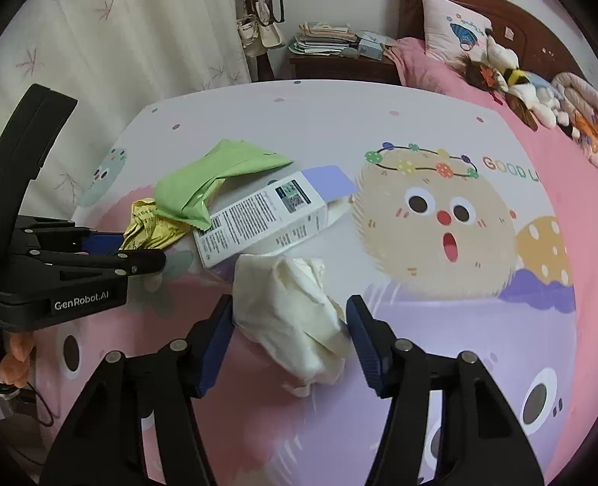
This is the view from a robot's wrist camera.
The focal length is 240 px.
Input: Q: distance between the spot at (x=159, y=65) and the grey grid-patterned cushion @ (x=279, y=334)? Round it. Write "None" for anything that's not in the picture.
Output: None
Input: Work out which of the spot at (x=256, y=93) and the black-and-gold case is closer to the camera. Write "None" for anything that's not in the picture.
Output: None
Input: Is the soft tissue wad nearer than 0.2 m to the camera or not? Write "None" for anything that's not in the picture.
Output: yes
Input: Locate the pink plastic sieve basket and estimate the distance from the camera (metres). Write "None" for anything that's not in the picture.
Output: None
